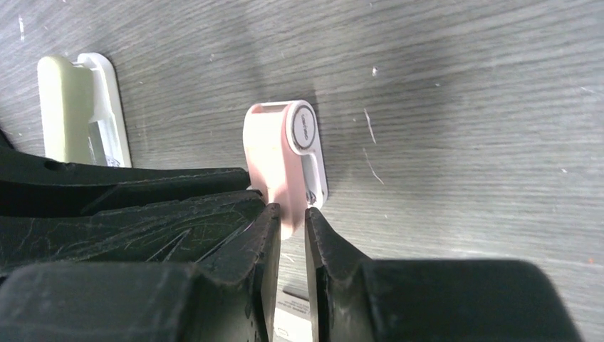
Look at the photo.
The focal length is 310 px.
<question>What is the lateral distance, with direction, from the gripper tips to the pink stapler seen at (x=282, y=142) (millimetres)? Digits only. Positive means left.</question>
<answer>+4</answer>
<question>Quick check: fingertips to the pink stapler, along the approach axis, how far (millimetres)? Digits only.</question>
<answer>17</answer>
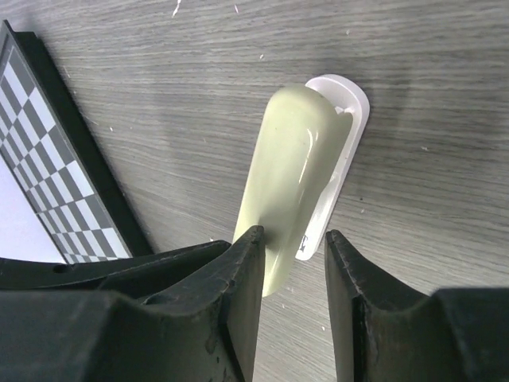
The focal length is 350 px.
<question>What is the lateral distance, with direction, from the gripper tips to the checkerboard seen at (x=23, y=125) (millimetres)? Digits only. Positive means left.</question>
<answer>+301</answer>
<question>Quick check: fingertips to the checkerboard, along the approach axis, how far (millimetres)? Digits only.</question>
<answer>217</answer>
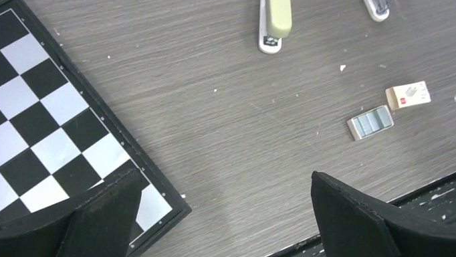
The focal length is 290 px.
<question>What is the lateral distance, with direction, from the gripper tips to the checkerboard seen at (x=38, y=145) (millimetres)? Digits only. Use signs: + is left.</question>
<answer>+195</answer>
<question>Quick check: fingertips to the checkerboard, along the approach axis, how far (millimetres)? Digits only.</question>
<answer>104</answer>
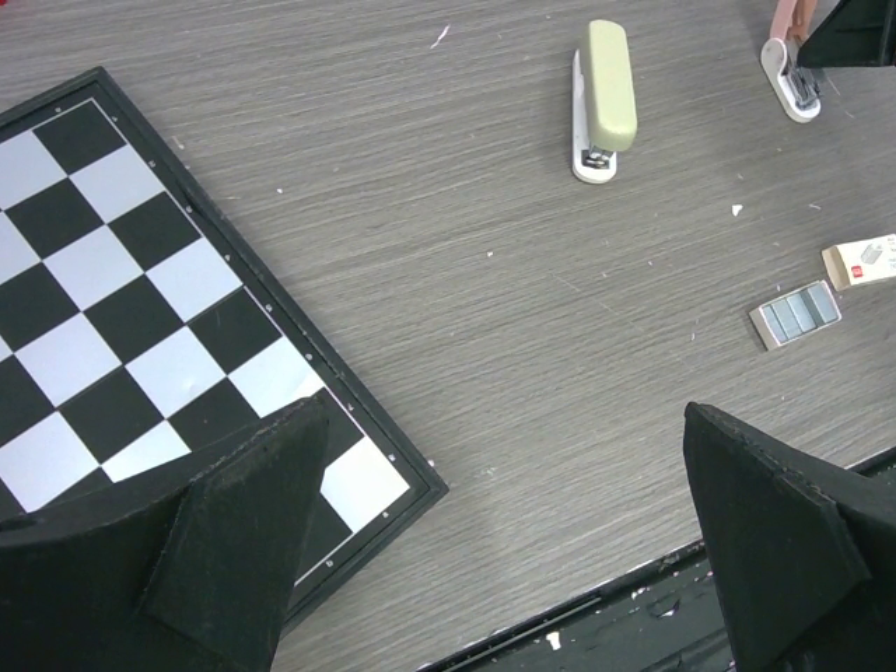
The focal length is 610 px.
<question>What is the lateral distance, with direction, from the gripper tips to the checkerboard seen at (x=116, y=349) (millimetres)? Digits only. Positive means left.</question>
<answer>+202</answer>
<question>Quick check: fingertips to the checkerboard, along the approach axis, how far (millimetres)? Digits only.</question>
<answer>112</answer>
